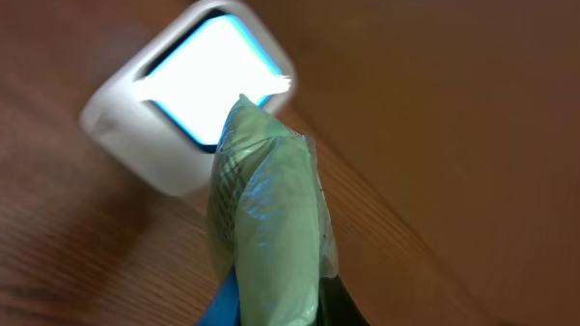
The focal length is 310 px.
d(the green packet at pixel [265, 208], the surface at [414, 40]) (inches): 9.1
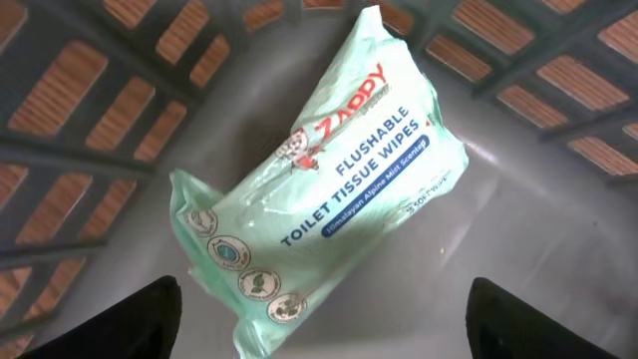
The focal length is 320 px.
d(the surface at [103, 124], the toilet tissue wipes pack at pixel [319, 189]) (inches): 2.9
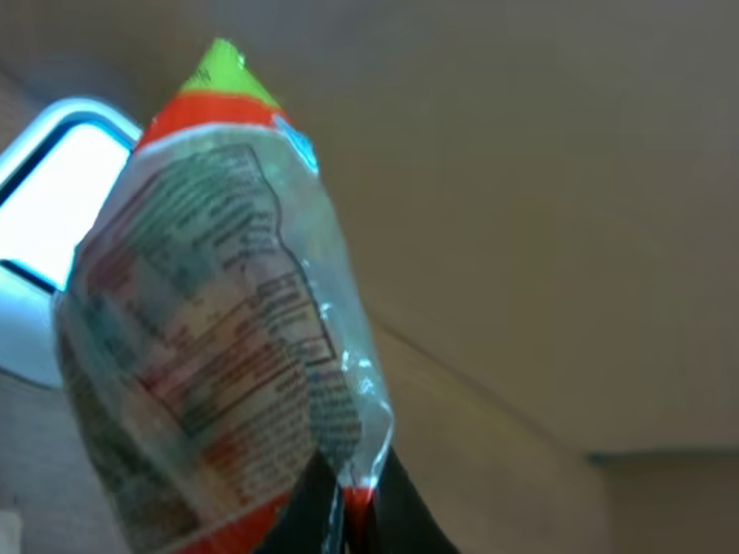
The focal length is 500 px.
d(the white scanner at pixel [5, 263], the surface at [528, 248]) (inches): 12.9
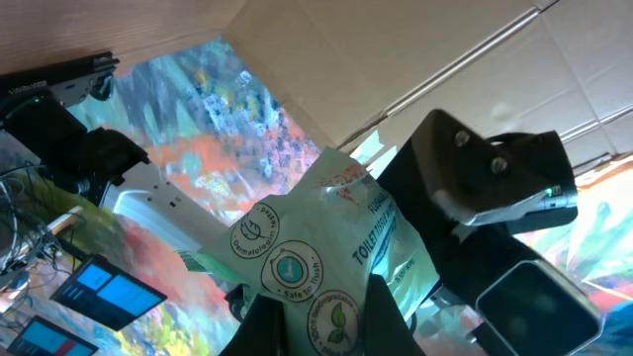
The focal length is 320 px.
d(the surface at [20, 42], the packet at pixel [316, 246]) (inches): 17.0
